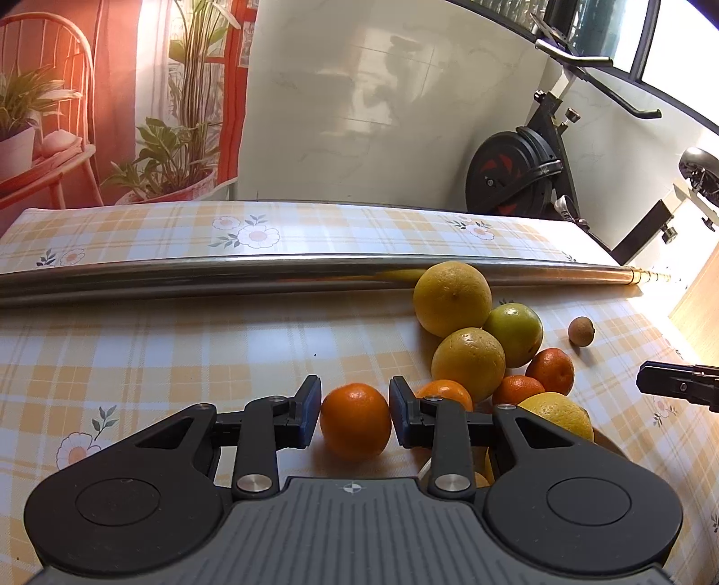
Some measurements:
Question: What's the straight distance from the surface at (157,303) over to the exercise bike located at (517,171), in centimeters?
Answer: 125.6

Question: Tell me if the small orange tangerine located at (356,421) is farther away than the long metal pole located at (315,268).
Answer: No.

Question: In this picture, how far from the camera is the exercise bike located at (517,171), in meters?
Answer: 1.083

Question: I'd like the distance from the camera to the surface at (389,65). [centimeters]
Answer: 104.4

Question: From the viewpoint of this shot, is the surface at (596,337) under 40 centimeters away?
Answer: Yes.

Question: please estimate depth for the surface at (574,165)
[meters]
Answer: 1.082

